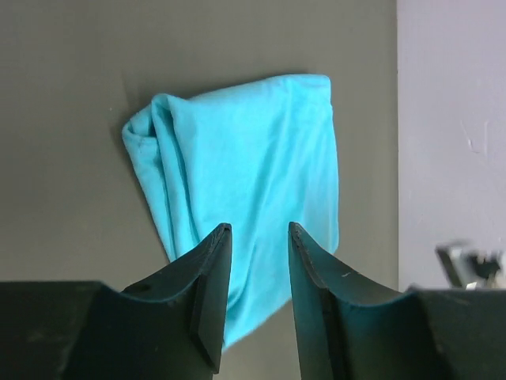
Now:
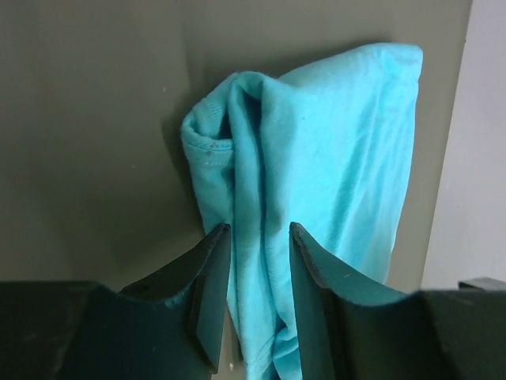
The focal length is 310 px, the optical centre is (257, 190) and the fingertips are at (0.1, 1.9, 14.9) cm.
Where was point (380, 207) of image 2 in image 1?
[307, 197]
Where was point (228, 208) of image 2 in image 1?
[162, 186]
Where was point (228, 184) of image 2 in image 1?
[159, 169]
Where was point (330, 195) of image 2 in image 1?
[247, 181]
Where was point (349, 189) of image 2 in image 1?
[265, 178]
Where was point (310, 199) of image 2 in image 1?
[228, 183]
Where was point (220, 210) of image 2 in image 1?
[156, 188]
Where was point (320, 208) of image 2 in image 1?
[241, 191]
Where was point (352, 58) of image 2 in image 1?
[256, 85]
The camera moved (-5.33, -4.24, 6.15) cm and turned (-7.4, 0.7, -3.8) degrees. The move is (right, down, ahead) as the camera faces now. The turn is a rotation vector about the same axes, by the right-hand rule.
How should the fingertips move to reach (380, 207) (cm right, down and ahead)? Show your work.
Same point in image 1: (307, 197)
Lens distortion: small
Corrected for the turn = (307, 197) rotated by (7.4, -0.7, 3.8) degrees = (304, 160)
Parallax in x = 304 - 380 = -76 px
Pixels from centre = 304 - 257 = 47 px
Depth = (focal length × move right - pixels from centre × move ahead) / parallax = (310 × (-5.33) - 47 × 6.15) / (-76) = (-1652.3 - 289.05) / (-76) = -1941.35 / (-76) = 25.5 cm
Right of the camera = (x - centre x) × depth / focal length = (380 - 257) × 25.5 / 310 = 10.1 cm
Down from the camera = (y - centre y) × depth / focal length = (207 - 190) × 25.5 / 310 = 1.4 cm
Offset = (right, down, depth) - fingertips = (10.1, 1.4, 25.5) - (0.1, 1.9, 14.9) = (10.0, -0.5, 10.6) cm
Would closing now pinch that exact spot? no
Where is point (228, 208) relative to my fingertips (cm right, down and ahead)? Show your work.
Same point in image 1: (162, 186)
Lens distortion: small
Corrected for the turn = (162, 186) rotated by (7.4, -0.7, 3.8) degrees = (159, 139)
Parallax in x = 159 - 228 = -69 px
Pixels from centre = 159 - 257 = -98 px
Depth = (focal length × move right - pixels from centre × move ahead) / parallax = (310 × (-5.33) - (-98) × 6.15) / (-69) = (-1652.3 - (-602.7)) / (-69) = -1049.6 / (-69) = 15.2 cm
Right of the camera = (x - centre x) × depth / focal length = (228 - 257) × 15.2 / 310 = -1.4 cm
Down from the camera = (y - centre y) × depth / focal length = (208 - 190) × 15.2 / 310 = 0.9 cm
Offset = (right, down, depth) - fingertips = (-1.4, 0.9, 15.2) - (0.1, 1.9, 14.9) = (-1.5, -1.0, 0.3) cm
Would closing now pinch that exact spot? maybe
